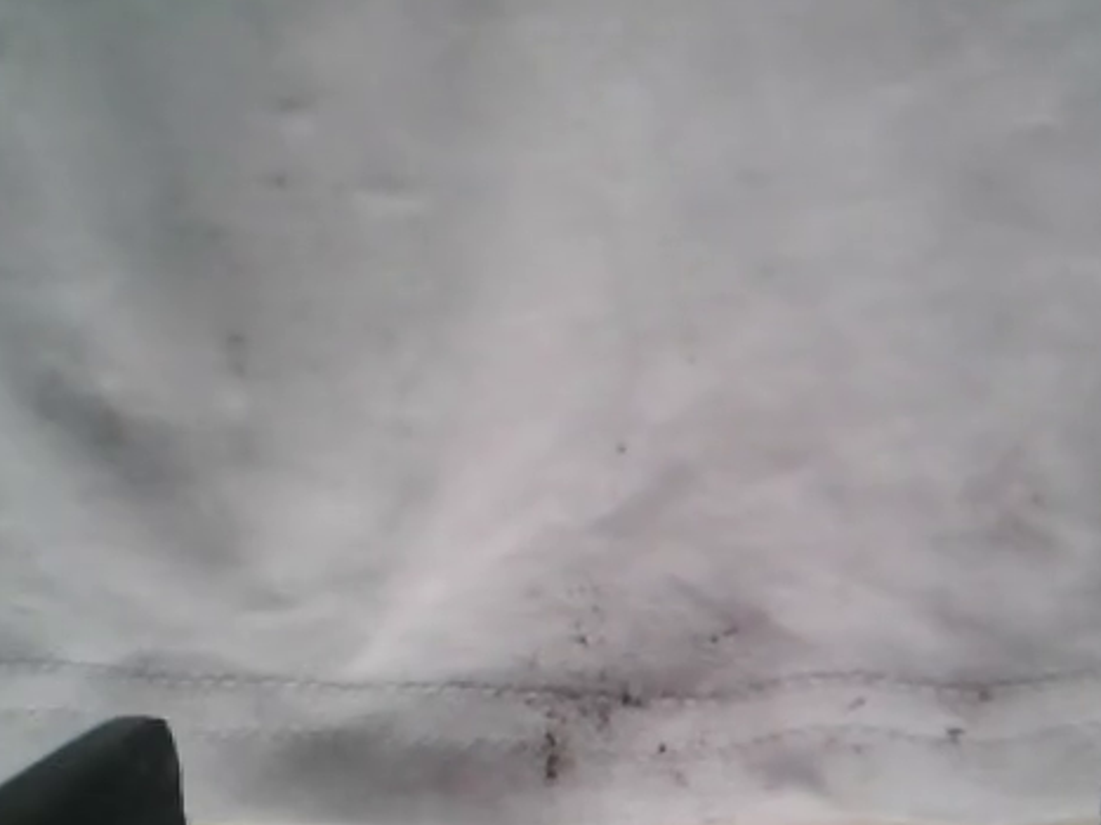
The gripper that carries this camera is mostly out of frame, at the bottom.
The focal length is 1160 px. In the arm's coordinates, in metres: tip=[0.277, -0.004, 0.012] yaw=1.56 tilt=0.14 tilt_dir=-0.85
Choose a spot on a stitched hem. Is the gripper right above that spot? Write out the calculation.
Stitched hem: pixel (647, 703)
Where the gripper would land: (655, 668)
Error right in the picture: about -0.001 m
Error up in the picture: about -0.005 m
Picture right, in the arm's axes = (cos(yaw), sin(yaw)) = (cos(1.56), sin(1.56)) = (0.011, 1.000)
Picture up, in the arm's axes = (-sin(yaw), cos(yaw)) = (-1.000, 0.011)
Move = error right * picture right + error up * picture up = -0.001 * (0.011, 1.000) + (-0.005) * (-1.000, 0.011) = (0.005, -0.001) m
New position = tip + move = (0.277, -0.004) + (0.005, -0.001) = (0.282, -0.005) m
Length of the move = sqrt(0.005^2 + (-0.001)^2) = 0.005 m
Lined up (within 0.02 m)? 0.005 < 0.02, so yes
